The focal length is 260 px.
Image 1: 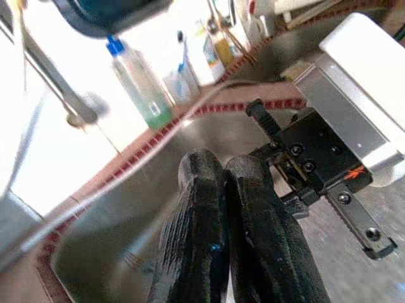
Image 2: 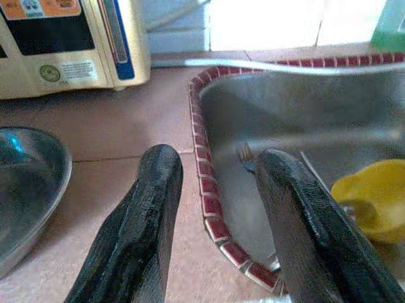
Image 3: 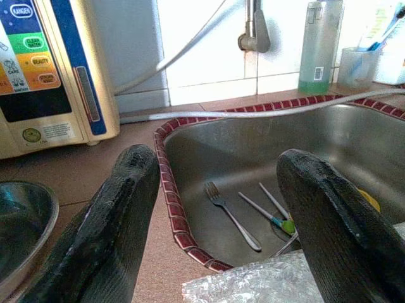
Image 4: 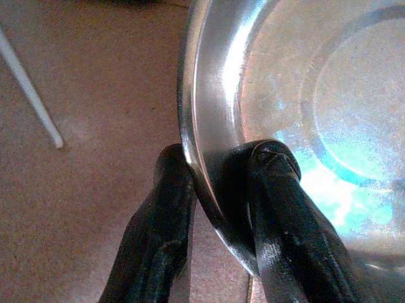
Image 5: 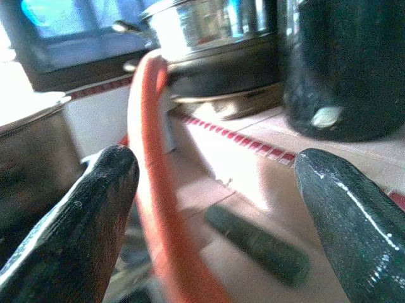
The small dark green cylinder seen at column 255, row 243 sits 294 millimeters from the camera.
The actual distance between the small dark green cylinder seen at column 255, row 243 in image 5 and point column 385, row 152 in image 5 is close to 173 millimeters.
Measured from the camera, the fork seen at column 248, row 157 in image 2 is 446 millimeters away.
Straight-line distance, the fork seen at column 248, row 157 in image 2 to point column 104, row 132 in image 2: 260 millimeters.
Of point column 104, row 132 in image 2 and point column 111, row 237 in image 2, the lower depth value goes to point column 111, row 237 in image 2.
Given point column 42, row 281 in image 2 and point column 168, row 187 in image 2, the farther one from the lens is point column 42, row 281 in image 2.
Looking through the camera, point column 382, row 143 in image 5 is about 289 millimeters away.
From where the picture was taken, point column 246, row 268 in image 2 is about 149 millimeters away.
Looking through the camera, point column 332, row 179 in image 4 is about 116 millimeters away.
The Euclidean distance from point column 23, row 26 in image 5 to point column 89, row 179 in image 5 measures 622 millimeters.
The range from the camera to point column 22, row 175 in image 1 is 443 millimeters.
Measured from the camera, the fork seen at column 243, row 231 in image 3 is 421 millimeters away.
